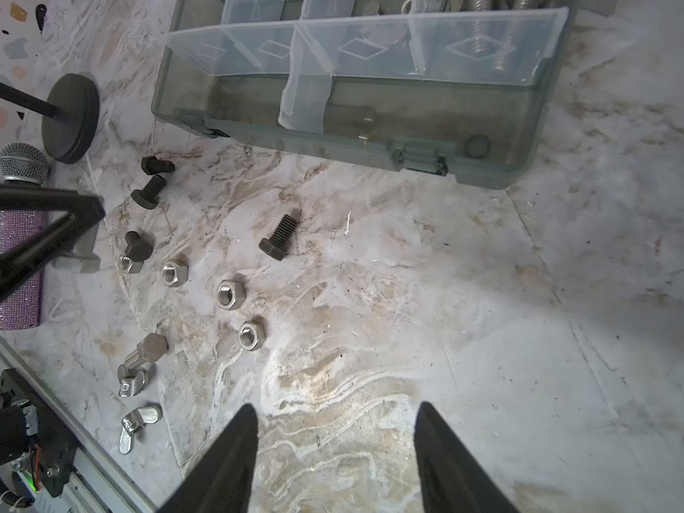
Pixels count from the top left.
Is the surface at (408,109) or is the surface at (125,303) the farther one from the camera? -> The surface at (125,303) is more distant.
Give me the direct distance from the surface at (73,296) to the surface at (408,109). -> They're about 0.455 m apart.
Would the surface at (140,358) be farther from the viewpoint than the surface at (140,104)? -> Nope
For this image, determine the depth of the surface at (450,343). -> It's 0.191 m away.
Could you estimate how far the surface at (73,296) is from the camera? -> Somewhere near 0.368 m.
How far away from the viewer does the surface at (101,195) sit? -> About 0.358 m from the camera.
